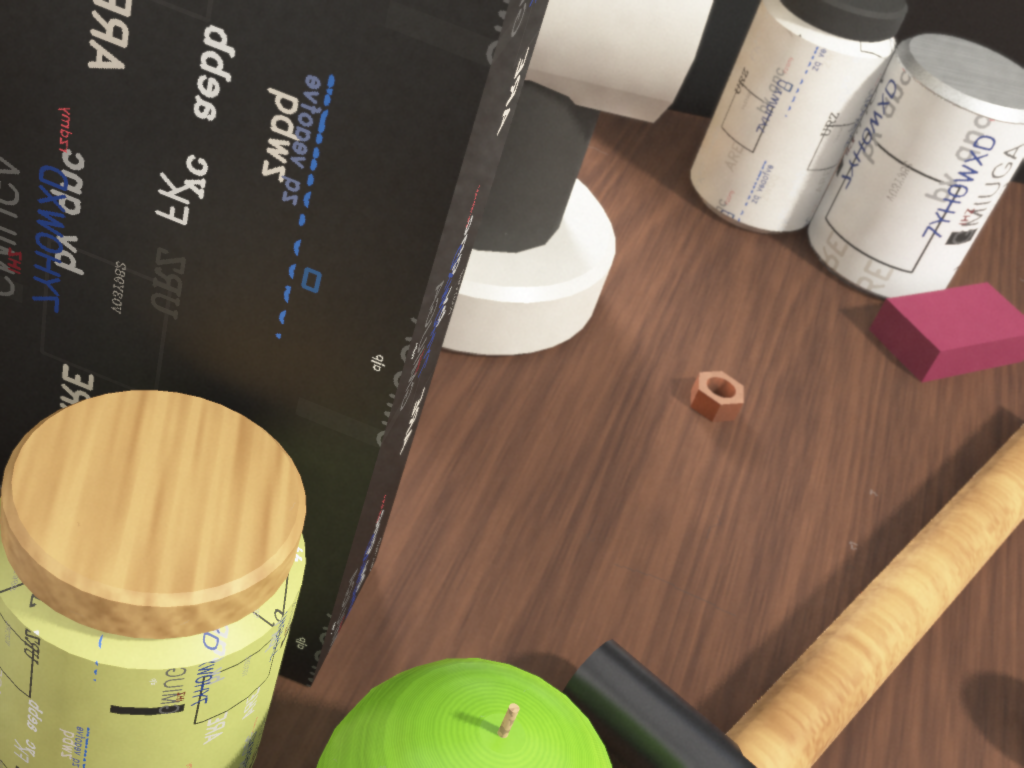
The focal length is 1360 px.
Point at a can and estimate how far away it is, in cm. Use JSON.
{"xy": [922, 168], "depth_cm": 61.5}
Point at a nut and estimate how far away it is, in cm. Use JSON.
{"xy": [717, 396], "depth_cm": 55.0}
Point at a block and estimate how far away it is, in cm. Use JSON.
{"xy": [951, 331], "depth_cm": 62.1}
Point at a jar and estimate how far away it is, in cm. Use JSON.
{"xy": [144, 584], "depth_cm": 29.1}
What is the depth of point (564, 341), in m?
0.567
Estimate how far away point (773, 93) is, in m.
0.631
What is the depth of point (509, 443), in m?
0.510
